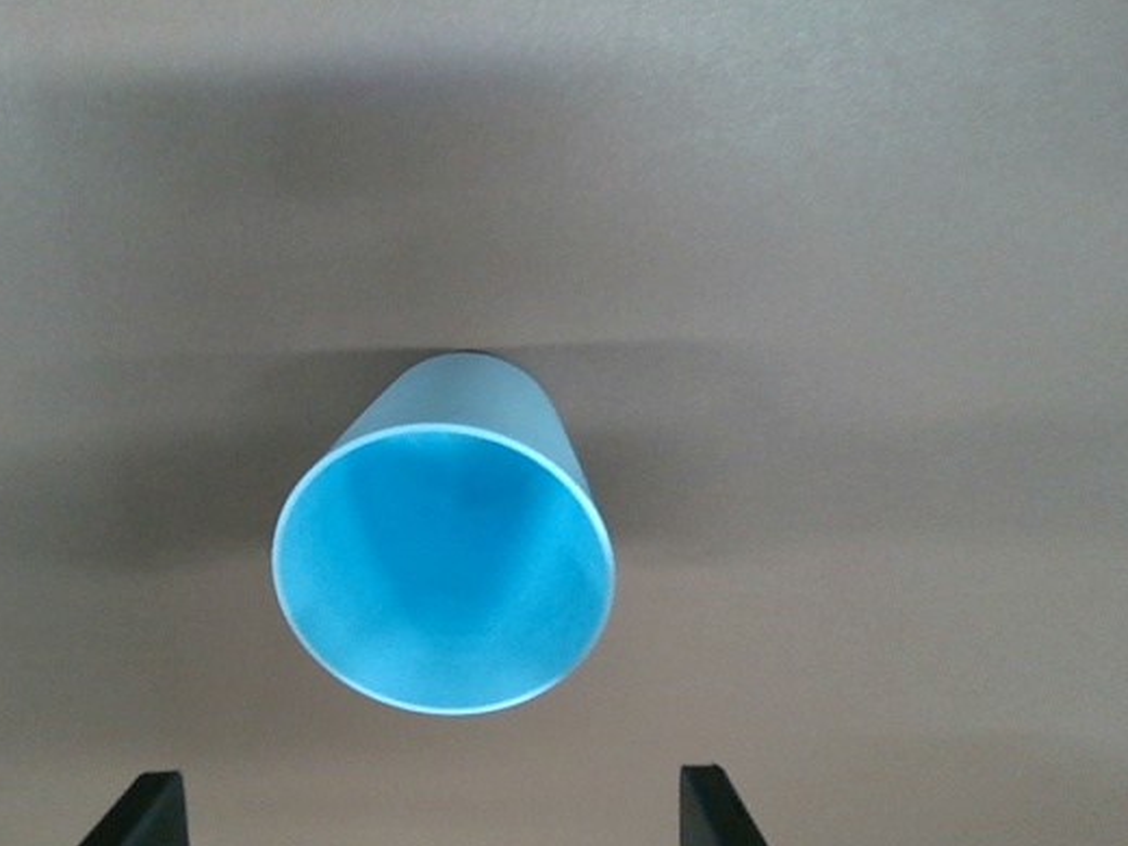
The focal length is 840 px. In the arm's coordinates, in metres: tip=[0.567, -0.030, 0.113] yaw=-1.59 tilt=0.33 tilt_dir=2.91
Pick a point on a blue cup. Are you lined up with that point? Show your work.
Blue cup: at (445, 565)
Where the gripper would land: (478, 504)
Error right in the image ≈ -0.008 m
Error up in the image ≈ -0.008 m
Image right, in the arm's axes = (cos(yaw), sin(yaw)) = (cos(-1.59), sin(-1.59)) = (-0.019, -1.000)
Image up, in the arm's axes = (-sin(yaw), cos(yaw)) = (1.000, -0.019)
Move = error right * image right + error up * image up = -0.008 * (-0.019, -1.000) + (-0.008) * (1.000, -0.019) = (-0.008, 0.008) m
New position = tip + move = (0.567, -0.030) + (-0.008, 0.008) = (0.559, -0.022) m
Length of the move = sqrt((-0.008)^2 + 0.008^2) = 0.011 m
Lined up (within 0.02 m)? 0.011 < 0.02, so yes
